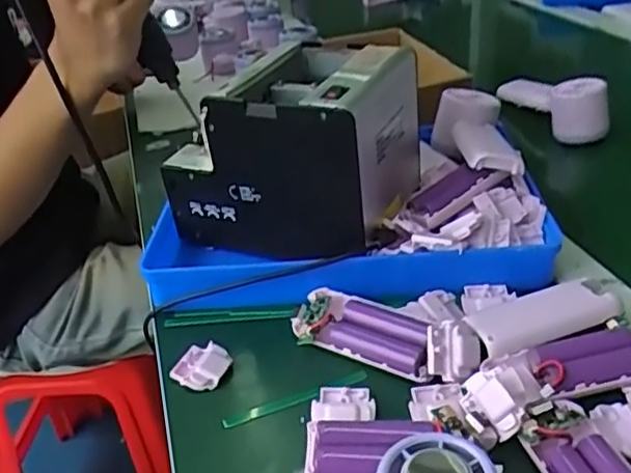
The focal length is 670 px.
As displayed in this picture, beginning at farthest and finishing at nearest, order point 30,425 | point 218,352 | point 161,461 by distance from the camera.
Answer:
point 30,425
point 161,461
point 218,352

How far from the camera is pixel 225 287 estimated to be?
1.603 feet

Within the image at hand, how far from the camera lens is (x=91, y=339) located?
2.601ft

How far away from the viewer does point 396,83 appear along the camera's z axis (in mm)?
492

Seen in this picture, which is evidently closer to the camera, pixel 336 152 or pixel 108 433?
pixel 336 152

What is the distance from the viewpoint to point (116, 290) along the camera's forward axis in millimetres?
811

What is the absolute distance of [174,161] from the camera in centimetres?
54.2

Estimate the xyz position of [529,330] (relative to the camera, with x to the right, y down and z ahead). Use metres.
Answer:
(0.139, 0.061, 0.435)

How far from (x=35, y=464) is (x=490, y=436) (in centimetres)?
125.5

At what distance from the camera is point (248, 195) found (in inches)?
20.15

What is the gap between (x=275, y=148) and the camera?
47.7 cm

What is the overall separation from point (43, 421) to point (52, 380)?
1.544 ft

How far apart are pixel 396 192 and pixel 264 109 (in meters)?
0.132

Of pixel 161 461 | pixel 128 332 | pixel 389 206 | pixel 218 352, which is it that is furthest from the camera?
pixel 161 461

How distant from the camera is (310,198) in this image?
494 mm

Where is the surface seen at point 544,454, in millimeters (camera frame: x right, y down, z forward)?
(123, 117, 358)

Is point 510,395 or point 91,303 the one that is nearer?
point 510,395

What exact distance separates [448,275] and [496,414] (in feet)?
0.447

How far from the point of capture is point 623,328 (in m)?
0.429

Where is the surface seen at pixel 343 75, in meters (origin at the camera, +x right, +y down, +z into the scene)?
(0.020, -0.116, 0.479)

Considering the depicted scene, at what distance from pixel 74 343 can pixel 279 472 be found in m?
0.479

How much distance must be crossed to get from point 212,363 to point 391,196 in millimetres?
189

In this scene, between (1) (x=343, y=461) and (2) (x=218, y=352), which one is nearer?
(1) (x=343, y=461)
